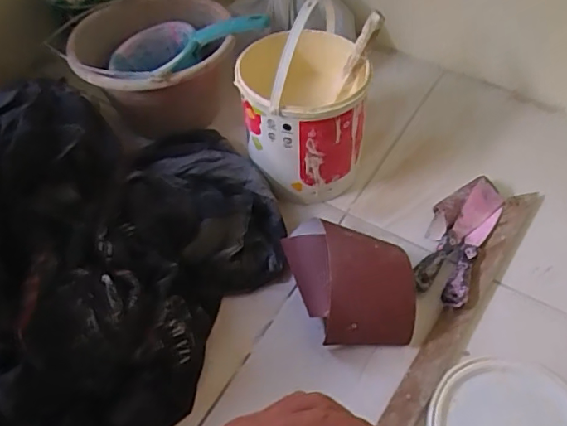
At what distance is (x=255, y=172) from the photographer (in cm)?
75.3

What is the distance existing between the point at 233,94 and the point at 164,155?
16.1 cm

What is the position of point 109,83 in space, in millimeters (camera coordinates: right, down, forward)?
(-239, -180, 727)

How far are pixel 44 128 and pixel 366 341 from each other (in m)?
0.429

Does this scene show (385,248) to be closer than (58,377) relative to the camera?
No

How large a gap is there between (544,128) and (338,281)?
51.5cm

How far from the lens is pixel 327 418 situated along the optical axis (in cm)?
32.3

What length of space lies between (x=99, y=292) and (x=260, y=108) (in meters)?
0.285

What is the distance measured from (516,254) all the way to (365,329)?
25.7 centimetres

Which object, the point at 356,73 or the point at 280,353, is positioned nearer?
the point at 280,353

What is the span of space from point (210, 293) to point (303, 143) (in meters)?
0.226

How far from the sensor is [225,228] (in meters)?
0.681

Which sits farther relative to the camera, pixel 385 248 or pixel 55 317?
pixel 385 248

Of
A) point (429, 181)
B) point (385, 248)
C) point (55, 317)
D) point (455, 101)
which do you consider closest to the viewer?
point (55, 317)

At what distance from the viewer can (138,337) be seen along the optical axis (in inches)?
22.02

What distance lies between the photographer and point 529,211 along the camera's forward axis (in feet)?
2.466

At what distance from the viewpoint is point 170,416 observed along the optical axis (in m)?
0.572

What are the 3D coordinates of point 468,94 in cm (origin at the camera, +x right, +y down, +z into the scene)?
(34.4, -21.8, 94.3)

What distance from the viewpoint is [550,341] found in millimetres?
638

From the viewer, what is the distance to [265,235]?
2.373 ft

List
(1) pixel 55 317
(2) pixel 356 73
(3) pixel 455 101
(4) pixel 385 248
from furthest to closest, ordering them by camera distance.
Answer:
(3) pixel 455 101 > (2) pixel 356 73 > (4) pixel 385 248 > (1) pixel 55 317

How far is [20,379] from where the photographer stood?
55.7 centimetres

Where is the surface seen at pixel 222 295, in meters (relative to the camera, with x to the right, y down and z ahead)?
(-0.077, 0.103, 0.687)
